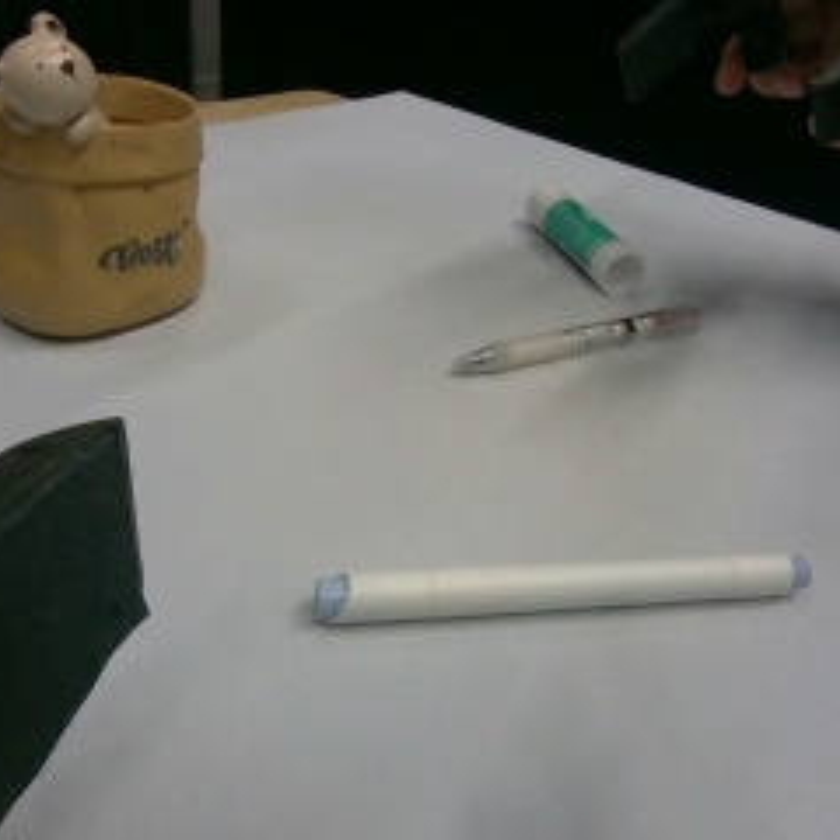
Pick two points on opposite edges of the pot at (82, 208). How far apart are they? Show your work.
Actual size ≈ 9.6 cm
Edges: (81, 49), (89, 336)
Apparent size = √((89 − 81)² + (336 − 49)²) = 287 px
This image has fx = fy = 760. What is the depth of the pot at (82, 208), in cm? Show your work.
Distance from the camera = focal length × actual size ÷ apparent size = 760 × 9.6 ÷ 287 = 25.4 cm
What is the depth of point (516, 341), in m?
0.320
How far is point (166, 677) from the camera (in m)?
0.175
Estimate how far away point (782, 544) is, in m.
0.251
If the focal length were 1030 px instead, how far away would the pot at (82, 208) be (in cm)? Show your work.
Distance from the camera = focal length × actual size ÷ apparent size = 1030 × 9.6 ÷ 287 = 34.5 cm
